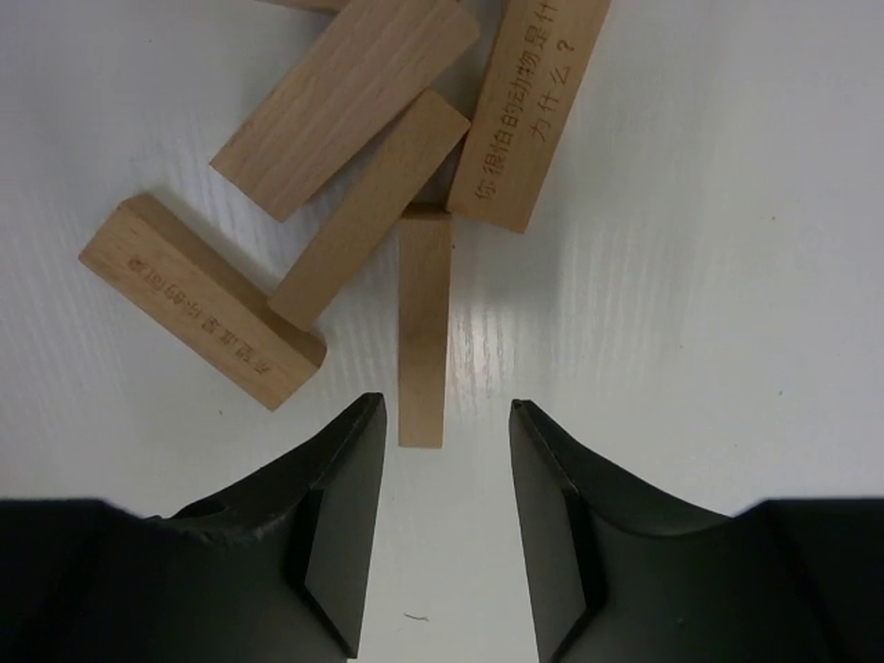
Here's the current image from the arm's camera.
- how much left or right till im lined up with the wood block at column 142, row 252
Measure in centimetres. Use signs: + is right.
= -8.7
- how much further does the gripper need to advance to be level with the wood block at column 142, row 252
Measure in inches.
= 1.6
